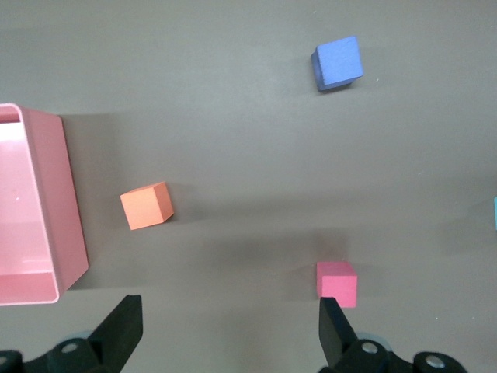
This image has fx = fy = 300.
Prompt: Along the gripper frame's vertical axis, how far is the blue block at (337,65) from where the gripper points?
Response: up 22.2 centimeters

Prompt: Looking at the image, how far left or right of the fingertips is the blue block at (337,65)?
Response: right 13.9 centimeters

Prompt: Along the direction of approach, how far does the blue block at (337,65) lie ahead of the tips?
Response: about 30.3 centimeters

